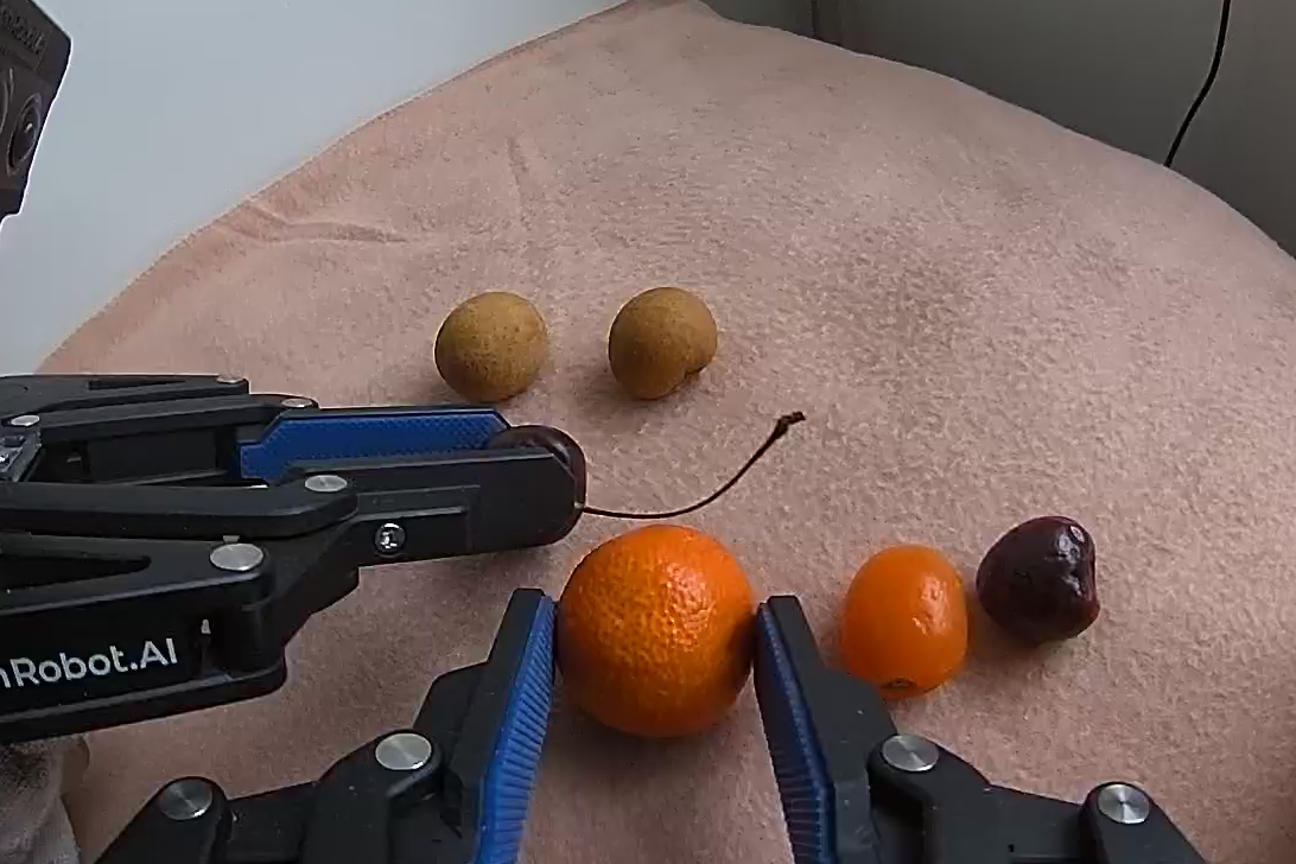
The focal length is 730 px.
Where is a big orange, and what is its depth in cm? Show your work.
Location: (656, 609)
Opposite edges: (646, 735), (662, 526)
Span in the image = sqrt((662 - 646)^2 + (735 - 526)^2) = 210 px
Real span: about 3.5 cm
Distance from the camera = focal length * real span / span in the image = 730 * 3.5 / 210 = 12.2 cm
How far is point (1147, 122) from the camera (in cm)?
29.4
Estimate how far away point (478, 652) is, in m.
0.144
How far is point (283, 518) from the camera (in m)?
0.093
